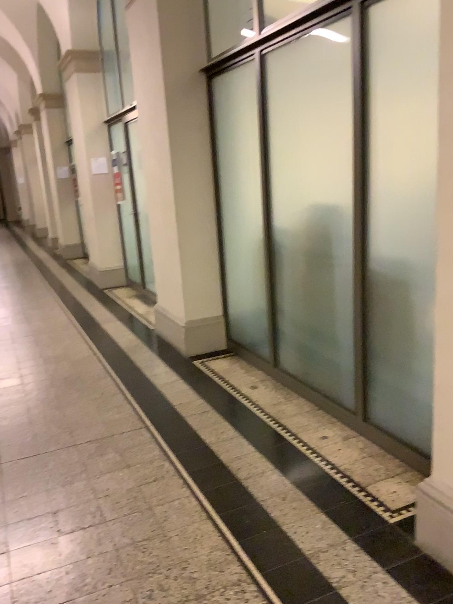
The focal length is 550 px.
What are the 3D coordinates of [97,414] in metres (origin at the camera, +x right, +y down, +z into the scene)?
(-0.82, 0.72, 3.47)

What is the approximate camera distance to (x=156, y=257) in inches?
181

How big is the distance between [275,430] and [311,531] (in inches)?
36.0

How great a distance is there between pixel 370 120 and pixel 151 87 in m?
2.11

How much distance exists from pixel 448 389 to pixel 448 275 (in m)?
0.39

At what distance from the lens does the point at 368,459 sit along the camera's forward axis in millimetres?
2731

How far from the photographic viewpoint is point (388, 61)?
239 cm

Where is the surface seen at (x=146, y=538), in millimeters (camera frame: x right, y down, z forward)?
(-328, 969, 2240)

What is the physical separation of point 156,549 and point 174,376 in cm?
194

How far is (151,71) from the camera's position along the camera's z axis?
408 centimetres

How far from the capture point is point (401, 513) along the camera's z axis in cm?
228

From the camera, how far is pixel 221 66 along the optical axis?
3881 millimetres

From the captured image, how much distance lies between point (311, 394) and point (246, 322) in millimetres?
944

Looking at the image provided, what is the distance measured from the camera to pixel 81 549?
2198mm

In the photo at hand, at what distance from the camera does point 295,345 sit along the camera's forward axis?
3559 millimetres

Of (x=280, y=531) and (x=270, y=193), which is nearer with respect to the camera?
(x=280, y=531)

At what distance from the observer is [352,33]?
2.56m

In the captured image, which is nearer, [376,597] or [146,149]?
[376,597]

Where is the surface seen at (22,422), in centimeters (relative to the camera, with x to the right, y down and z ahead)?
(-127, 75, 341)

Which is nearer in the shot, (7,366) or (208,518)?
(208,518)

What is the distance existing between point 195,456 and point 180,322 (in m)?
1.77

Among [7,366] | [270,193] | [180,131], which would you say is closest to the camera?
[270,193]

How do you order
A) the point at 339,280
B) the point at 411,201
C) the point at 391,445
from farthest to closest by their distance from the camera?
the point at 339,280 → the point at 391,445 → the point at 411,201
